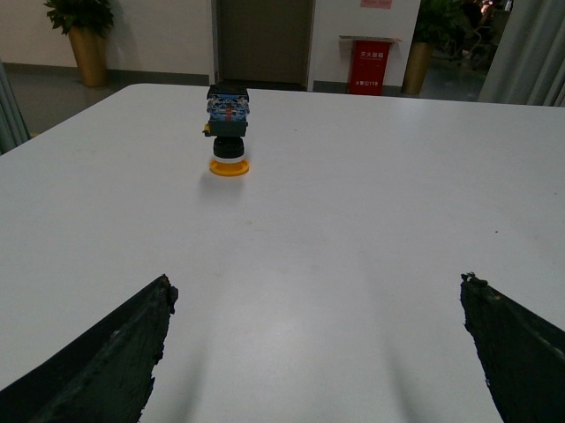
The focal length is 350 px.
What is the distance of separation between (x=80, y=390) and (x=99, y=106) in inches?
23.24

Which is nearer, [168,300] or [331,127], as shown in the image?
[168,300]

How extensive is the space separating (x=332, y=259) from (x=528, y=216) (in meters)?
0.20

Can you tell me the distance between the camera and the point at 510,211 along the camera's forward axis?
317 mm

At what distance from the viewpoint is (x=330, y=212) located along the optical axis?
0.30 meters

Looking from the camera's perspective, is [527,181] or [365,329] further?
[527,181]

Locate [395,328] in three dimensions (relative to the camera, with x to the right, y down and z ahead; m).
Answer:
(0.063, 0.063, 0.197)

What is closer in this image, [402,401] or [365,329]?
[402,401]

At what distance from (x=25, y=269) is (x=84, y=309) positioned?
0.06 m

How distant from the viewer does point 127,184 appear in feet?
1.08

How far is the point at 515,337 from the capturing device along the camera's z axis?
0.08m

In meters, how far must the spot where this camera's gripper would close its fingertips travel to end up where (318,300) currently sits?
0.12

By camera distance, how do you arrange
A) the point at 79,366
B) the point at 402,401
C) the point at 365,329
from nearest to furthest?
the point at 79,366 < the point at 402,401 < the point at 365,329

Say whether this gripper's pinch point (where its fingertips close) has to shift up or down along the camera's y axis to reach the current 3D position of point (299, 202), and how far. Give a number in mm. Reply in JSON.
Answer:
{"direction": "up", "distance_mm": 31}

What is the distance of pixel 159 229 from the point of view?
0.27 meters

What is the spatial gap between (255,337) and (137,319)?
11.7 centimetres

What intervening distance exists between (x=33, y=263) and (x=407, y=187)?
32.1cm

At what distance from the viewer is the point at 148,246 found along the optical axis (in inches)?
9.94

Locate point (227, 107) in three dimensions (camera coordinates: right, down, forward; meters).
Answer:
(-0.047, -0.095, 0.304)

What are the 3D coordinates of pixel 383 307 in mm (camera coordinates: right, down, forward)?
(61, 54, 211)

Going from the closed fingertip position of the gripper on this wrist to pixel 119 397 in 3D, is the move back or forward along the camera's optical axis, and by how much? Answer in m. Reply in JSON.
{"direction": "back", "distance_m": 0.028}

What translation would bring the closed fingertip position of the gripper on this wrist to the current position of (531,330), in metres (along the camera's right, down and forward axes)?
(0.044, 0.006, -0.026)

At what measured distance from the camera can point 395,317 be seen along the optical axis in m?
0.20

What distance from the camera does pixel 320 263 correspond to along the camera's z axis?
243 mm

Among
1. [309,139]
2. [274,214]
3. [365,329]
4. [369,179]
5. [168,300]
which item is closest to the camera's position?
[168,300]

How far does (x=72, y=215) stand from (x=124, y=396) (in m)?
0.25

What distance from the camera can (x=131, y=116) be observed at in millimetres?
510
